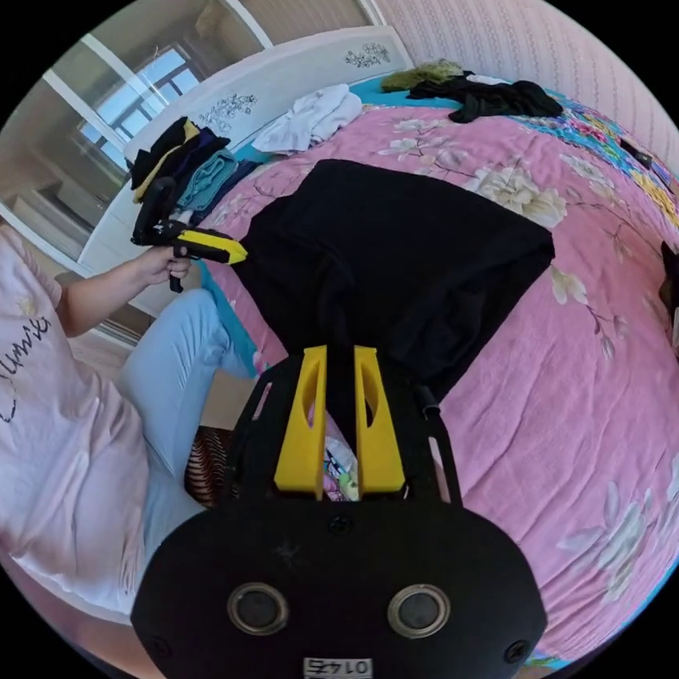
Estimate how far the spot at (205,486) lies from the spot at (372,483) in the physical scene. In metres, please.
0.455

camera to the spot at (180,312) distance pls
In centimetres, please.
43.7

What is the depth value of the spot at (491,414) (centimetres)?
16.6

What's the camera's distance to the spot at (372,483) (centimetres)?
5.6

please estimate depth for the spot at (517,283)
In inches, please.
7.2

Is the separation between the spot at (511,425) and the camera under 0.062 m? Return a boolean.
false

